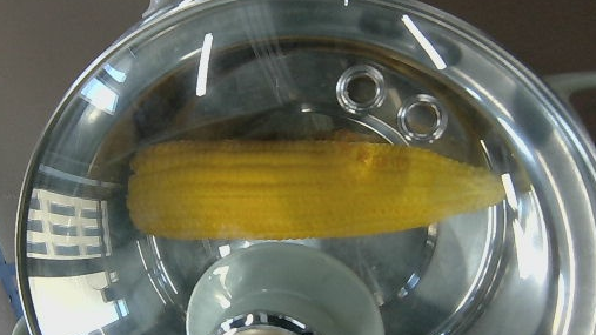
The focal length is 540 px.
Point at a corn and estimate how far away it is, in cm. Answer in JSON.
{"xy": [229, 189], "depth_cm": 24.9}
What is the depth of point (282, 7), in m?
0.193
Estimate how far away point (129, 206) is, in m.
0.263
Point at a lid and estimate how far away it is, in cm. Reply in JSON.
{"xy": [471, 293], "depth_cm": 27.2}
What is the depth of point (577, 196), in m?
0.189
